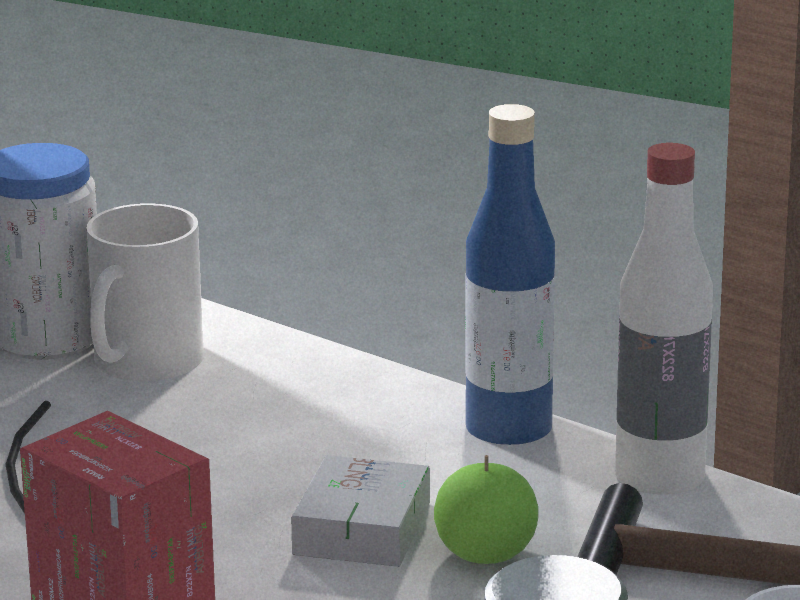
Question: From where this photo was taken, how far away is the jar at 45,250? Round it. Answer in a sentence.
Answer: The depth of the jar at 45,250 is 6 feet.

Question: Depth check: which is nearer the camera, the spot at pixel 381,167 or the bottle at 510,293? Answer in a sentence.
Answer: Comparing the spot at pixel 381,167 with the bottle at 510,293, the nearer to the camera is the bottle at 510,293.

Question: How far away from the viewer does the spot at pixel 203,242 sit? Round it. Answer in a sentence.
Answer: The depth of the spot at pixel 203,242 is 15 feet.

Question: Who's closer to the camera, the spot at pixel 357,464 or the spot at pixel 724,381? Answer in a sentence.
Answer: The nearer to the camera, of the spot at pixel 357,464 and the spot at pixel 724,381, is the spot at pixel 357,464.

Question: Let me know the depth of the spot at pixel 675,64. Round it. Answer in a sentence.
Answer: The spot at pixel 675,64 appears at a camera distance of 17 feet.

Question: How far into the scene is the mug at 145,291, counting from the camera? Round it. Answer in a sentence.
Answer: Looking through the camera, the mug at 145,291 is about 6 feet away.

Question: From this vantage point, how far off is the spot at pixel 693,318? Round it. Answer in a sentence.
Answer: From where the picture was taken, the spot at pixel 693,318 is about 6 feet away.

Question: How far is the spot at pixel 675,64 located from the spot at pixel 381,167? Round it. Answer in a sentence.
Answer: The straight-line distance between the spot at pixel 675,64 and the spot at pixel 381,167 is 2 feet.

